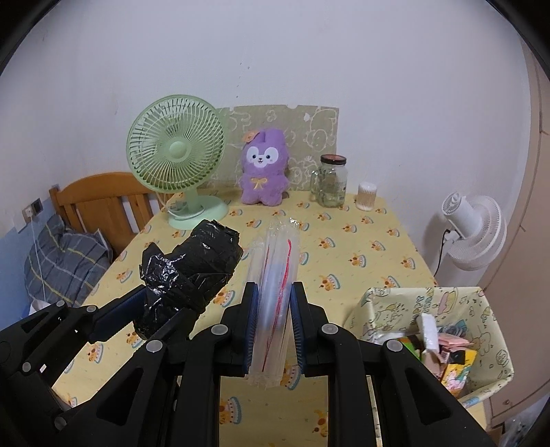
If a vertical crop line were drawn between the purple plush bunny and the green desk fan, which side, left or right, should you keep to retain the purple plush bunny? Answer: Right
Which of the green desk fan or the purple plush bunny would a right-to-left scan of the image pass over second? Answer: The green desk fan
